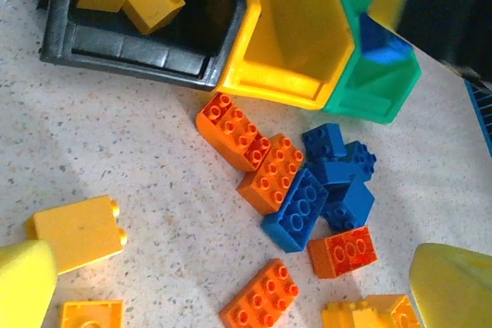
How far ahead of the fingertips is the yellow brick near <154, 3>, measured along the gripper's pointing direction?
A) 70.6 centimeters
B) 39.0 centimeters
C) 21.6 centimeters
C
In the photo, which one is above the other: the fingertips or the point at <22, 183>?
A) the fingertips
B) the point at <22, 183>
B
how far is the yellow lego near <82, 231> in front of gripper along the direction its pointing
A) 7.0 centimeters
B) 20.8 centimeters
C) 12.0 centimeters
A
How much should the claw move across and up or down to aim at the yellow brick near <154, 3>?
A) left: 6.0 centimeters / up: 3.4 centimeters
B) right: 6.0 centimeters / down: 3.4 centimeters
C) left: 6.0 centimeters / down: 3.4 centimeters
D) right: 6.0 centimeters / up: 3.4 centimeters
A
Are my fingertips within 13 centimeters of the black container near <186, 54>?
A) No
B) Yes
A
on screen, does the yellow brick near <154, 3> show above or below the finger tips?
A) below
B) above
B
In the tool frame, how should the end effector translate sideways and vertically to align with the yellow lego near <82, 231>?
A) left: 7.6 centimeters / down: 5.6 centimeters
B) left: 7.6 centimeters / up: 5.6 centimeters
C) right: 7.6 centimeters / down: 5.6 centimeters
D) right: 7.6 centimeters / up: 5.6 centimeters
A
